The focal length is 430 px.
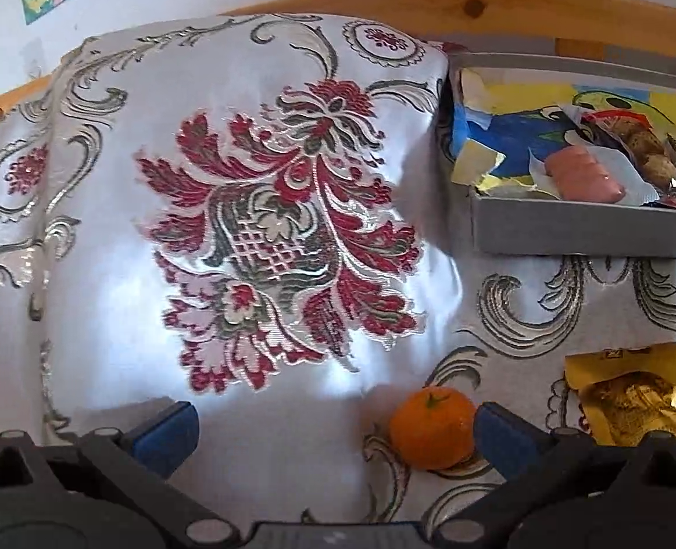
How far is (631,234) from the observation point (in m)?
0.18

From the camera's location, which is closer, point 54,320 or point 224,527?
point 224,527

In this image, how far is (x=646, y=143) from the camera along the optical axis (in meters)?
0.21

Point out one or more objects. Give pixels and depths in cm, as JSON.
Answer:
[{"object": "orange", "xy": [431, 436], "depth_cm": 16.0}]

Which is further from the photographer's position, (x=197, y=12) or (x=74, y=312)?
(x=197, y=12)

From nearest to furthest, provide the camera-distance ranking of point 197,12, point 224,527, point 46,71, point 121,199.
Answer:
point 224,527 < point 121,199 < point 197,12 < point 46,71

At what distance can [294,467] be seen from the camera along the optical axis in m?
0.15

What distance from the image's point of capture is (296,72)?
256mm

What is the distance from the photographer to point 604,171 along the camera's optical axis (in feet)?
0.67

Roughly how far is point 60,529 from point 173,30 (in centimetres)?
32.8

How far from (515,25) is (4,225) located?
0.44 m

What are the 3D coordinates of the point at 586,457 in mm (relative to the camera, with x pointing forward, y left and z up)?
(76, -54, -39)

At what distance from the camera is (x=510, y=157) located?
261 millimetres

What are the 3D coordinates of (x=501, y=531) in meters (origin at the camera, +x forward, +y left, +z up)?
(0.056, -0.026, -0.040)

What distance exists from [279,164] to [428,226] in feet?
0.29

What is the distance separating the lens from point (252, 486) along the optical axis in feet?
0.48

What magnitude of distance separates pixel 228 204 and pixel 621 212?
197 millimetres

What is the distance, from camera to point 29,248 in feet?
0.65
